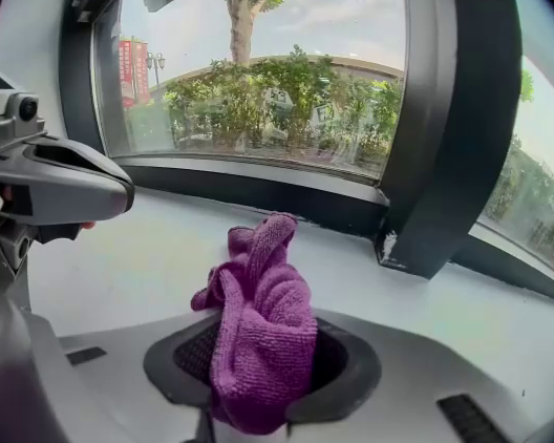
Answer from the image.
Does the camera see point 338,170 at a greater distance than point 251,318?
Yes.

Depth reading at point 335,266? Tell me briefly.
15.8 centimeters, roughly.

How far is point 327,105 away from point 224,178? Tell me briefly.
Around 18.9 centimeters.

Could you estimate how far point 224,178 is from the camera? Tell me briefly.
The depth is 21.6 centimeters.

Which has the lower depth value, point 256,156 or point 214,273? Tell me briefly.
That's point 214,273.

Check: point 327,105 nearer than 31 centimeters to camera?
Yes.

